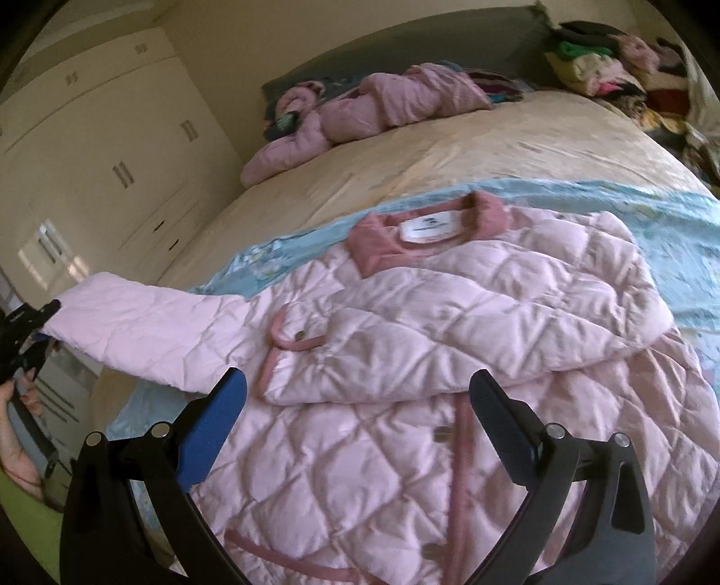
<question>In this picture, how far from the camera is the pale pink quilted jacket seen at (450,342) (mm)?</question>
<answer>It's 218 millimetres away.</answer>
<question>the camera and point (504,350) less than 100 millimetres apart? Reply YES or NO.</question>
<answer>NO</answer>
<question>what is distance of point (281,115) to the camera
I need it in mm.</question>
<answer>1274 millimetres or so.</answer>
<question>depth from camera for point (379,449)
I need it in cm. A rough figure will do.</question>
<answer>Looks like 20 centimetres.</answer>
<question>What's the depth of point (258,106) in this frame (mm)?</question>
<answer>It's roughly 1896 millimetres from the lens.</answer>
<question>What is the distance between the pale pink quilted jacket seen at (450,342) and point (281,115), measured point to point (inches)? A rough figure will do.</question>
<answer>I get 62 inches.</answer>
